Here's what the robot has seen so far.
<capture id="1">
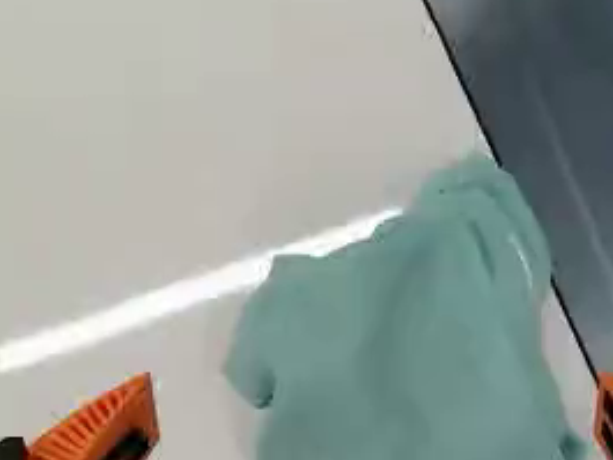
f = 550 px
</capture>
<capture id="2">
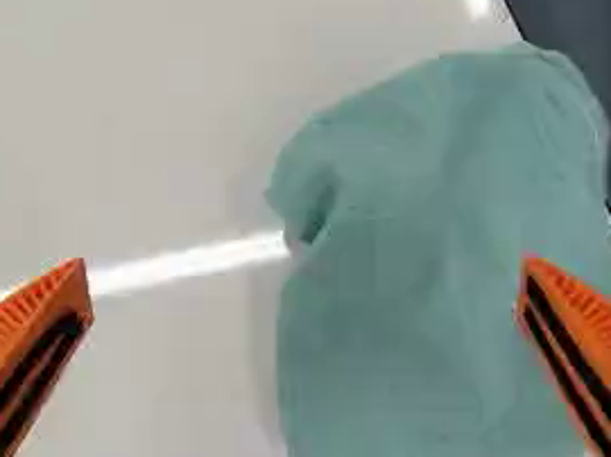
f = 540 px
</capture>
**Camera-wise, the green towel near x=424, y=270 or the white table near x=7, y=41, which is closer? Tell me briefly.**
The green towel.

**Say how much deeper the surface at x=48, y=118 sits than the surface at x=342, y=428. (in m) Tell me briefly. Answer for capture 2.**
Roughly 0.07 metres.

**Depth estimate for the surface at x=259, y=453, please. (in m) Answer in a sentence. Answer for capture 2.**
It's about 0.27 metres away.

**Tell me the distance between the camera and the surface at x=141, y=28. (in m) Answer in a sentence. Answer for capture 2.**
The depth is 0.33 metres.

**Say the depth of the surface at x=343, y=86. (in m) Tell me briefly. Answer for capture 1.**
0.34 metres from the camera.

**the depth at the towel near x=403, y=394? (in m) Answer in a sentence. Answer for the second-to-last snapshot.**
Its depth is about 0.23 metres.

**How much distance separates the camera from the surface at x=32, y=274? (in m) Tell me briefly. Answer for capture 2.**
About 0.30 metres from the camera.

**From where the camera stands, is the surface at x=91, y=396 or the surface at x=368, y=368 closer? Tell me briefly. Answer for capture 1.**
Closer: the surface at x=368, y=368

